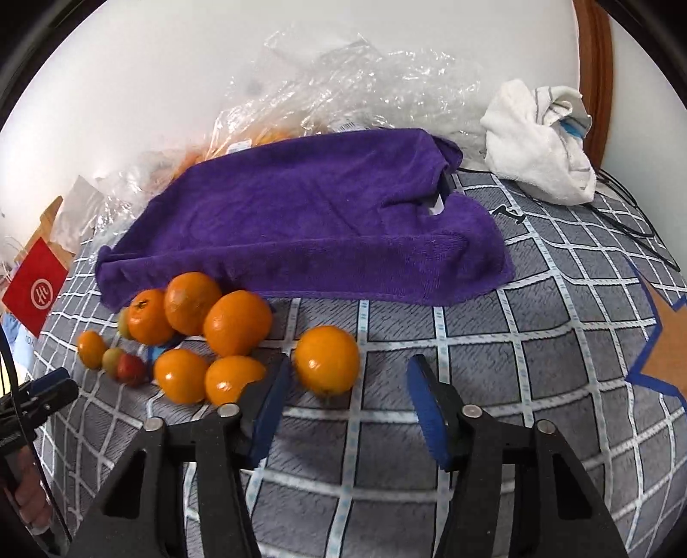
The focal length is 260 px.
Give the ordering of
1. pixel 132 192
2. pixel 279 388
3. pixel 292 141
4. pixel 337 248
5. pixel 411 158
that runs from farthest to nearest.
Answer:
pixel 132 192 → pixel 292 141 → pixel 411 158 → pixel 337 248 → pixel 279 388

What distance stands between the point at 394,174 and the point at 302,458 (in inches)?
9.65

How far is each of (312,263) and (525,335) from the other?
0.127 meters

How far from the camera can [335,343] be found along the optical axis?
0.113 metres

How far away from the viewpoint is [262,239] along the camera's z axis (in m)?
0.206

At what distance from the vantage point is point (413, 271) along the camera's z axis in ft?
0.452

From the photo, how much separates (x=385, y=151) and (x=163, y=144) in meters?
0.502

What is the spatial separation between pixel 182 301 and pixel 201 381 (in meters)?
0.050

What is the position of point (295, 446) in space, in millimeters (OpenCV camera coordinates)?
(-25, 72, 107)

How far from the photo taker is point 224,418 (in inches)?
2.68

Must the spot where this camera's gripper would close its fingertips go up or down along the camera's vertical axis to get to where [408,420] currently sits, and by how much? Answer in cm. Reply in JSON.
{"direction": "down", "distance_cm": 2.2}

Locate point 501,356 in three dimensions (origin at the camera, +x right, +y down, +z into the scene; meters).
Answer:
(0.078, 0.033, 0.117)

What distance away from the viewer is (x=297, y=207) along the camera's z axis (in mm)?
230

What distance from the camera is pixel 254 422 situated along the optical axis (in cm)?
7.0

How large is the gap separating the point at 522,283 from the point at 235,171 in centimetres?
33.8

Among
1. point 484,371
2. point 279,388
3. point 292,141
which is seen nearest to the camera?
point 279,388

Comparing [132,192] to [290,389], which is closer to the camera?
[290,389]

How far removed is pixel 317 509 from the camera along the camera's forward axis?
0.085 meters

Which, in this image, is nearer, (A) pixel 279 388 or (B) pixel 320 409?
(A) pixel 279 388

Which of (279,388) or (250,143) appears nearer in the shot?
(279,388)

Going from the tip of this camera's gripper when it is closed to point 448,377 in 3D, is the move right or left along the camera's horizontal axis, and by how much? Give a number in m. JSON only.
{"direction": "right", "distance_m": 0.047}

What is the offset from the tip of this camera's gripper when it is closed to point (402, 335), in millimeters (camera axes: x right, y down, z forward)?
(28, -13, 9)

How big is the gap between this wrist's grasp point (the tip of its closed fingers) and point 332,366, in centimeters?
2.2

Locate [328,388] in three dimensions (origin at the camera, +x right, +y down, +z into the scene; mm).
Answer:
(-9, 42, 110)

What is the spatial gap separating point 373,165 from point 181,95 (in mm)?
439

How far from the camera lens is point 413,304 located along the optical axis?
0.488ft

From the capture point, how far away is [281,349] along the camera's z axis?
145 millimetres
